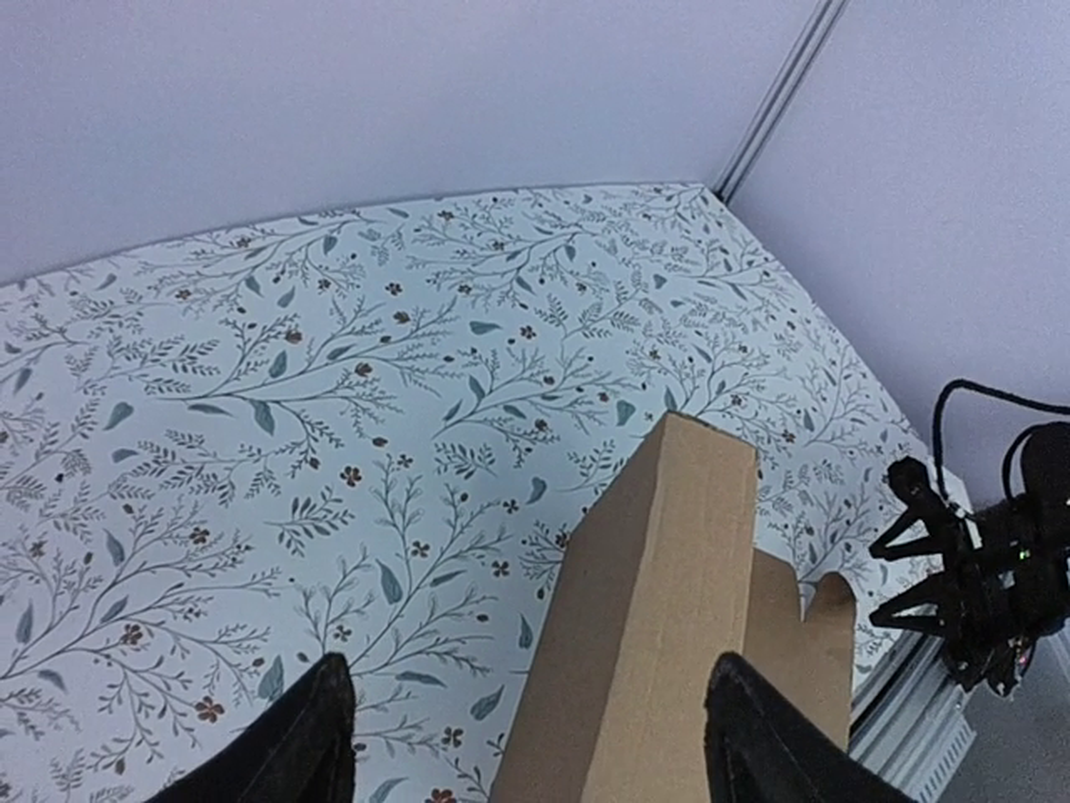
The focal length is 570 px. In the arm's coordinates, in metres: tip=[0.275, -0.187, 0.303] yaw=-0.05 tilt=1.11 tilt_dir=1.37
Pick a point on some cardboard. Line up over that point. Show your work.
Cardboard: at (666, 586)
Spot straight below the gripper: (393, 740)
Offset right in the picture ≈ 0.102 m
Offset up in the picture ≈ 0.066 m
Picture right, in the arm's axes = (cos(yaw), sin(yaw)) = (cos(-0.05), sin(-0.05)) = (0.999, -0.050)
Picture up, in the arm's axes = (-sin(yaw), cos(yaw)) = (0.050, 0.999)
Move = offset right * picture right + offset up * picture up = 0.102 * (0.999, -0.050) + 0.066 * (0.050, 0.999) = (0.105, 0.061) m
Goal = tip + move = (0.275, -0.187) + (0.105, 0.061) = (0.380, -0.126) m
Distance to move = sqrt(0.105^2 + 0.061^2) = 0.121 m
Lined up before moving (within 0.02 m)? 0.121 >= 0.02, so no
